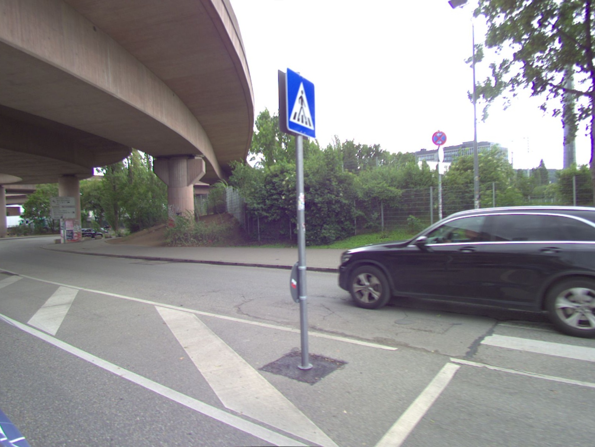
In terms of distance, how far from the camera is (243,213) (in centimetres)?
2469

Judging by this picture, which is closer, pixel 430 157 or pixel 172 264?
pixel 172 264

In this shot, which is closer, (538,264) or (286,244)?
(538,264)

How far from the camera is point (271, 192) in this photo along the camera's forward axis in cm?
2068

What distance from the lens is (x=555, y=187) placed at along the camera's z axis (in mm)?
17896

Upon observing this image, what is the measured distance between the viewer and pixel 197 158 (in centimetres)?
2851

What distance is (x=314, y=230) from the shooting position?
18503 mm

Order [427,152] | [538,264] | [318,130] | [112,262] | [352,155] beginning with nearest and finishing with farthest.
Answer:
[318,130], [538,264], [112,262], [427,152], [352,155]

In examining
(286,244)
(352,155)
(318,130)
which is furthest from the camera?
(352,155)

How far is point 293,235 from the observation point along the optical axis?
2039 centimetres

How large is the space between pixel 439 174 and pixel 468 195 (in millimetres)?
2335

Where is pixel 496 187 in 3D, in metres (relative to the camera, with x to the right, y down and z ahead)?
(9.21, -1.63, 17.62)

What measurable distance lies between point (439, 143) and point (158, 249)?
701 inches

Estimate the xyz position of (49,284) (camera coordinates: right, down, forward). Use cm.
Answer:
(-683, 163, 992)

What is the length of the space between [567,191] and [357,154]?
2254 inches

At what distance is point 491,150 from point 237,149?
2804 cm

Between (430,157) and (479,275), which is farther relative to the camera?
(430,157)

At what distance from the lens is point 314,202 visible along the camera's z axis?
18.3 meters

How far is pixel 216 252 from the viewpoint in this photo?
61.4 feet

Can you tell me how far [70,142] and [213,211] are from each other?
532 inches

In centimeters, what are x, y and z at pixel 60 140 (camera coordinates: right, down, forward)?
(-1875, -640, 2851)

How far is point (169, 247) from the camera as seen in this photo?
23.7 meters

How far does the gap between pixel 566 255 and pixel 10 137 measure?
2814cm
